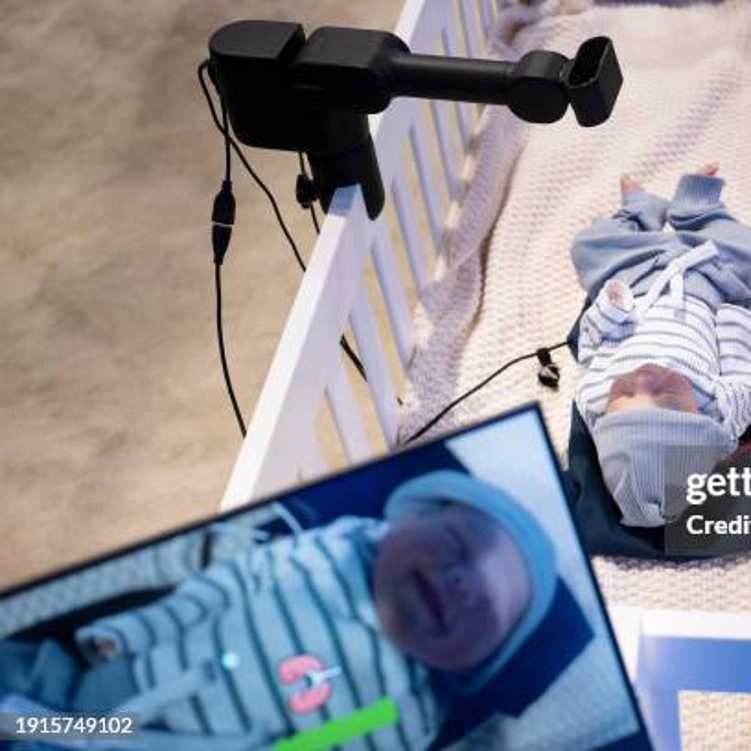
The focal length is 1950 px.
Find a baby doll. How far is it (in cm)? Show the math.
Location: (667, 341)
Edge pixels: (652, 525), (685, 175)
Size in the image = √((685 − 652)² + (525 − 175)²) = 352 px
True size ≈ 40.7 cm
Depth = focal length × true size ÷ size in the image = 1950 × 40.7 ÷ 352 = 225.5 cm
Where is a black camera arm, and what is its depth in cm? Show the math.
Location: (370, 80)
Edge pixels: (219, 91), (621, 87)
Size in the image = √((621 − 219)² + (91 − 87)²) = 402 px
True size ≈ 42.4 cm
Depth = focal length × true size ÷ size in the image = 1950 × 42.4 ÷ 402 = 205.7 cm
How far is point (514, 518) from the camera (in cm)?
152.1
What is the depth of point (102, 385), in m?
2.926
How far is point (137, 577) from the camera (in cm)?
145.4
